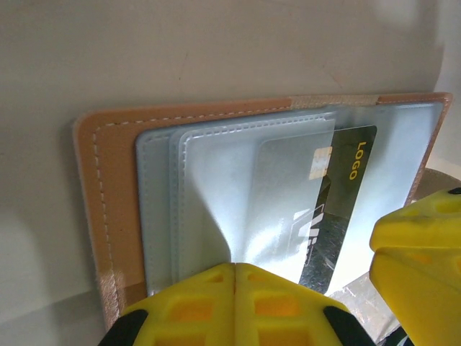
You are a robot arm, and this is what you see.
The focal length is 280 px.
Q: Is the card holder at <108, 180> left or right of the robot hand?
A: Left.
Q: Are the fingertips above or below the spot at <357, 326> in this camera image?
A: Above.
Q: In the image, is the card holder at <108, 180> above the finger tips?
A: Yes.
